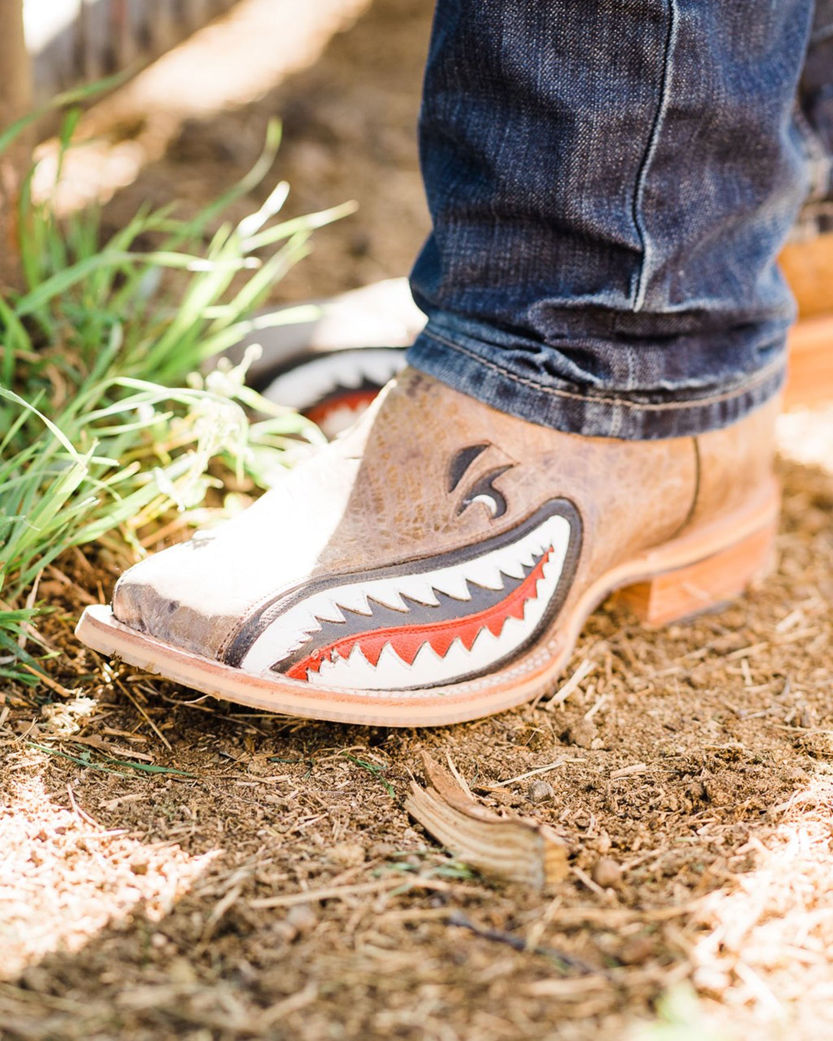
Query: For a two-finger grasp, how wide is the shark teeth applique at <425, 613>?
(1) 5 cm
(2) 8 cm
(3) 2 cm
(4) 3 cm
Result: 1
Query: How long is it, the brown leather boot at <442, 562>?
(1) 54 cm
(2) 29 cm
Result: 2
Query: Can you tell how far the leather sole at <518, 682> is from the camera?
(1) 66 cm
(2) 248 cm
(3) 128 cm
Result: 1
Query: Estimate the camera's range to the shark teeth applique at <425, 613>.
(1) 267 cm
(2) 64 cm
(3) 131 cm
Result: 2
Query: Estimate the actual length of the leather sole at <518, 682>.
(1) 59 cm
(2) 14 cm
(3) 28 cm
Result: 3
